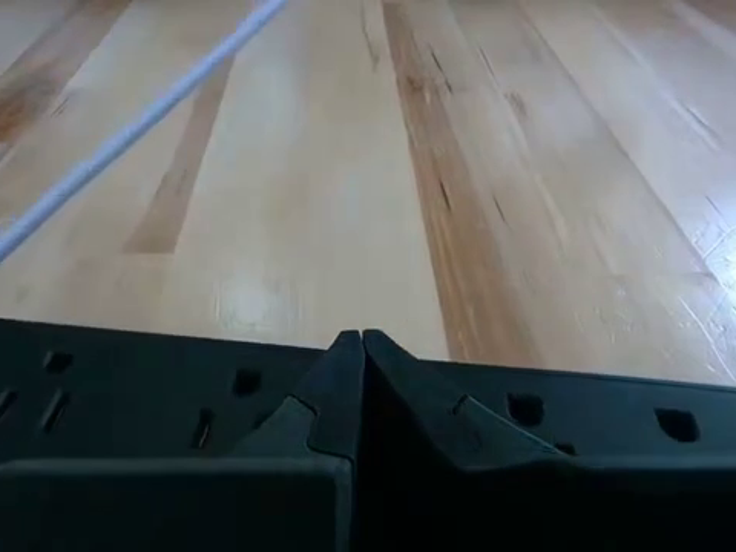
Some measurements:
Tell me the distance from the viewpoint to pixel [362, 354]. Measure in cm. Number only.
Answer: 9.2
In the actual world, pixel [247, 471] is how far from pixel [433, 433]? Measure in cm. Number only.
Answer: 3.6
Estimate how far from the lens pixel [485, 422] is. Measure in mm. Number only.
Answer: 69
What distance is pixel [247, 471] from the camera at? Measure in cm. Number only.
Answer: 3.4
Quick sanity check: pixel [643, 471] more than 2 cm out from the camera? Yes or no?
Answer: Yes.
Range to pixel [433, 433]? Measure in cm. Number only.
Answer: 6.5
